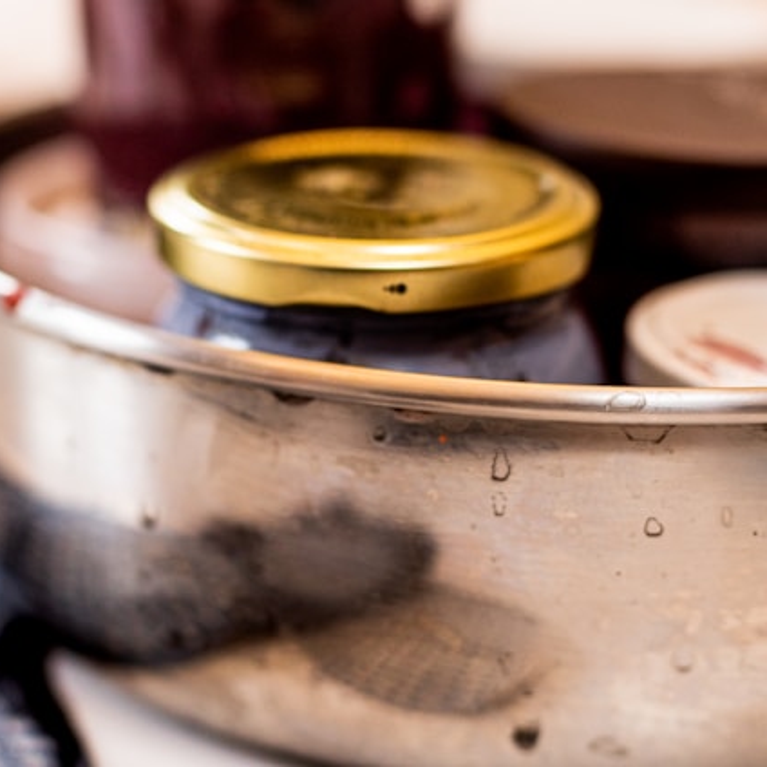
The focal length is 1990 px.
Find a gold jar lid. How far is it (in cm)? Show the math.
Pixel: (377, 219)
Edges: (152, 216), (594, 223)
Size in pixels = √((594 − 152)² + (223 − 216)²) = 442 px
Actual size ≈ 6.9 cm
Distance from the camera = focal length × actual size / size in pixels = 1990 × 6.9 / 442 = 31.1 cm
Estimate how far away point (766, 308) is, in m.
0.327
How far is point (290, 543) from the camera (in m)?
0.293
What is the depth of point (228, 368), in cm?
28.2
